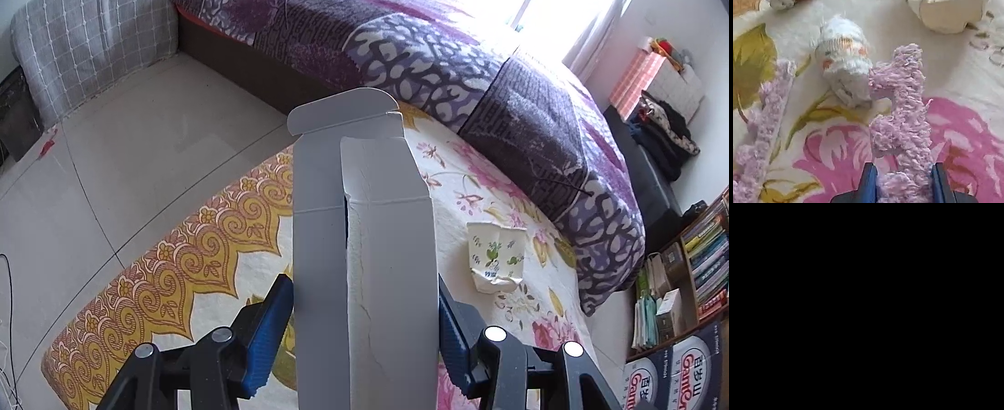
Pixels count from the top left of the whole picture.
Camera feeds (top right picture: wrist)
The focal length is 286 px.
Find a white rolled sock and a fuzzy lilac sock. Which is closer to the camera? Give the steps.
White rolled sock: pixel (846, 64), depth ≈ 18.5 cm
Fuzzy lilac sock: pixel (906, 152), depth ≈ 12.1 cm
Compare the depths: 12.1 < 18.5
Answer: fuzzy lilac sock
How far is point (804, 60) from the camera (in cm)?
22.6
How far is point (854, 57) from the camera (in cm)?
18.9
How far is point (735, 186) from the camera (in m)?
0.16
